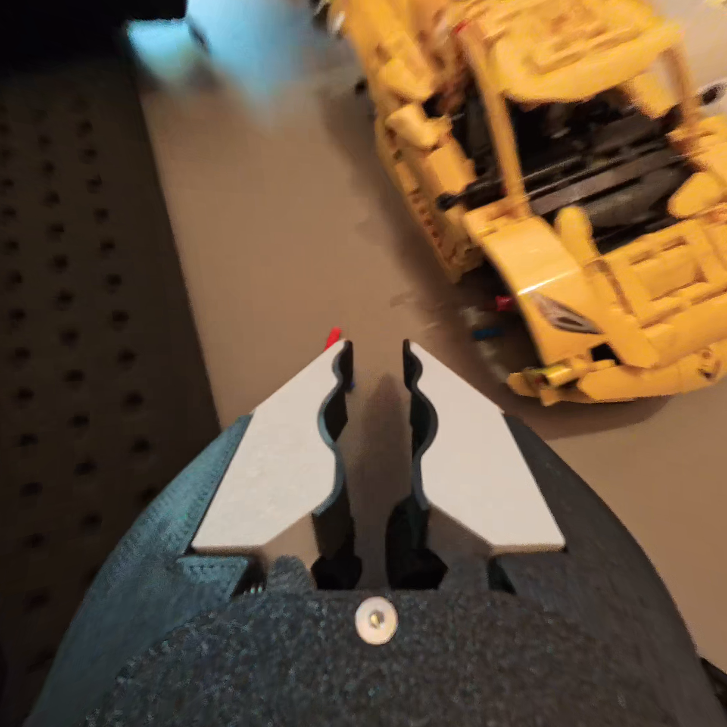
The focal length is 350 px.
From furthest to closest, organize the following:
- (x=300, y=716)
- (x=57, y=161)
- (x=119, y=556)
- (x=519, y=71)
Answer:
(x=57, y=161)
(x=519, y=71)
(x=119, y=556)
(x=300, y=716)

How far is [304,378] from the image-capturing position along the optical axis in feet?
0.362

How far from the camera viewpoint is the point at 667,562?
0.426 feet

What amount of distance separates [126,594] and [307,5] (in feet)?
1.181

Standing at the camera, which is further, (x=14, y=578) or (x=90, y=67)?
(x=90, y=67)

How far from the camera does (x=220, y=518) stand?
68 millimetres

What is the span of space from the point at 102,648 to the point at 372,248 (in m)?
0.184

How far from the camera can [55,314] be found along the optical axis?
17.8cm

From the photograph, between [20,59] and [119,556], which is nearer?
[119,556]

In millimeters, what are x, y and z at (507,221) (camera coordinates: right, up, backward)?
(58, 57, -139)

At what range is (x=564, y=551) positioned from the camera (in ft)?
0.192

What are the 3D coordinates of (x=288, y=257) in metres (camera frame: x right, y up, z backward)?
(-0.041, 0.058, -0.199)

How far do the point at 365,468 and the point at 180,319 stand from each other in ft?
0.392

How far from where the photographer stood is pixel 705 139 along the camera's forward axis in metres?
0.142

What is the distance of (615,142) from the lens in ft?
0.479

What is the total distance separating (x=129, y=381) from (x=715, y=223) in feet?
0.823

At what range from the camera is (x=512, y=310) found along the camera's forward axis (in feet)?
0.569

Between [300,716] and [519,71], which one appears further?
[519,71]

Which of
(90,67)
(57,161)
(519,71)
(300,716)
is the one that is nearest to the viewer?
(300,716)

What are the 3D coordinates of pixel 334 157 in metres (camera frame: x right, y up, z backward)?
(-0.017, 0.124, -0.218)

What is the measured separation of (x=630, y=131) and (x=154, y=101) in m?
0.284

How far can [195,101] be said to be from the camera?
0.808 ft

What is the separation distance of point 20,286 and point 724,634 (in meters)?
0.344
